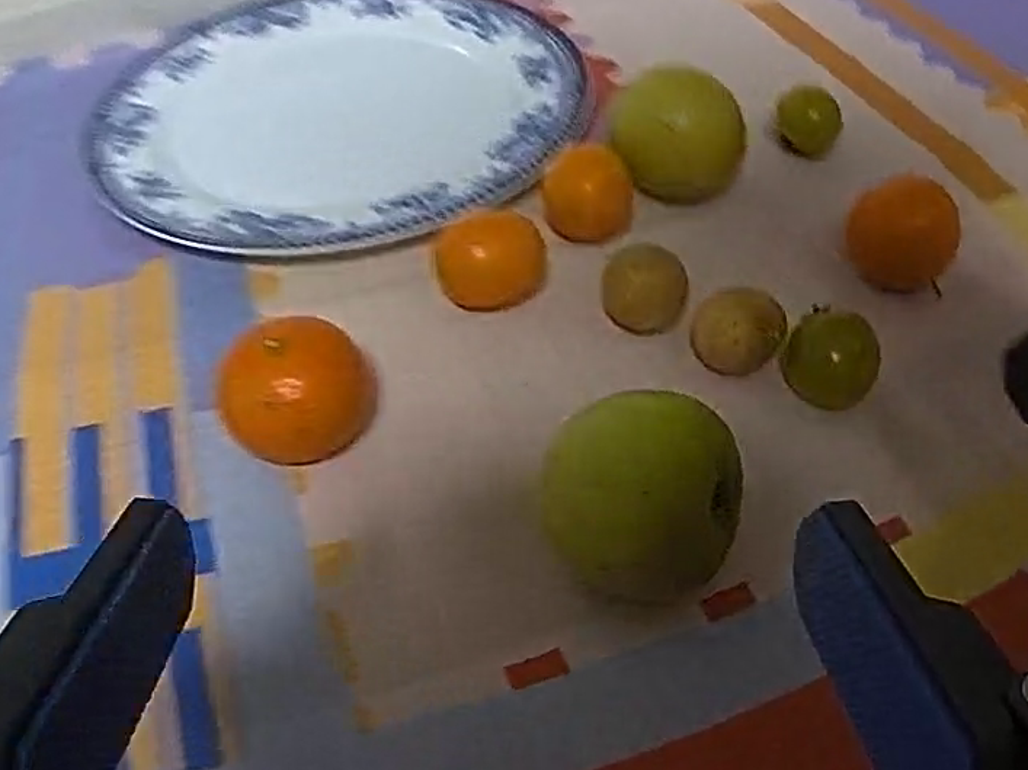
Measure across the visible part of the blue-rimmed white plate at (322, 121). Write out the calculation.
Actual span ≈ 21.7 cm
Opposite edges: (86, 161), (587, 77)
Span in pixels = √((587 - 86)² + (161 - 77)²) = 508 px
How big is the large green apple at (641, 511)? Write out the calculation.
Actual span ≈ 4.8 cm
Opposite edges: (641, 391), (641, 600)
Span in pixels = 600 - 391 = 209 px
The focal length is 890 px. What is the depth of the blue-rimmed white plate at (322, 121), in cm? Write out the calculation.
Depth = focal length × actual span / span in pixels = 890 × 21.7 / 508 = 38.0 cm
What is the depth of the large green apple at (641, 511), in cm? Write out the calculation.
Depth = focal length × actual span / span in pixels = 890 × 4.8 / 209 = 20.4 cm
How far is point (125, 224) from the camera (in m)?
0.334
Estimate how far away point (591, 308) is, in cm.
28.8
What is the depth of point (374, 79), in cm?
40.4
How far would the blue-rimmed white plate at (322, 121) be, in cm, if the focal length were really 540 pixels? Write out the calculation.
Depth = focal length × actual span / span in pixels = 540 × 21.7 / 508 = 23.1 cm
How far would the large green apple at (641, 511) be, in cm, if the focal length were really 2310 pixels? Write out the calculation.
Depth = focal length × actual span / span in pixels = 2310 × 4.8 / 209 = 53.1 cm
